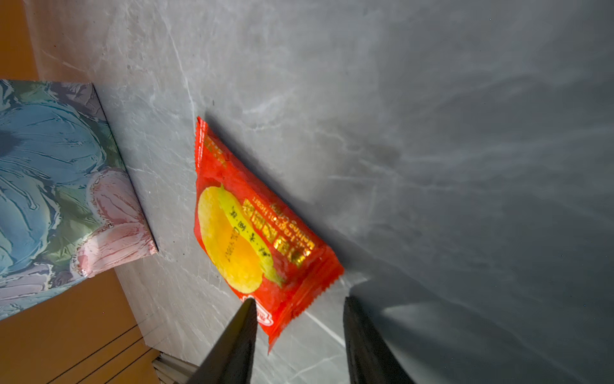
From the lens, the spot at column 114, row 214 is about 0.23 metres away.
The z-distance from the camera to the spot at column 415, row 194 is 0.07 metres.
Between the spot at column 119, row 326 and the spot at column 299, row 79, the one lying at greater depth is the spot at column 119, row 326.
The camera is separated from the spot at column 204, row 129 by 0.12 metres.
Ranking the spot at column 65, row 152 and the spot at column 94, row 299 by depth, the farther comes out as the spot at column 94, row 299.
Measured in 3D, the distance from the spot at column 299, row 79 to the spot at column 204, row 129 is 0.07 metres.
